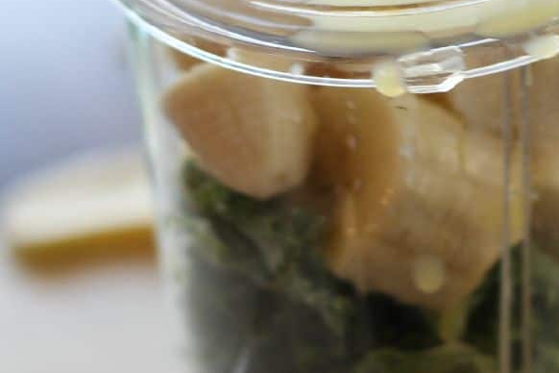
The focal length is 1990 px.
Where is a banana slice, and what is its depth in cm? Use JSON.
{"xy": [412, 196], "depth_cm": 32.2}
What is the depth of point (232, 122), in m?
0.322
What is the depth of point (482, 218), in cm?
32.7
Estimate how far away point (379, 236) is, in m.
0.323
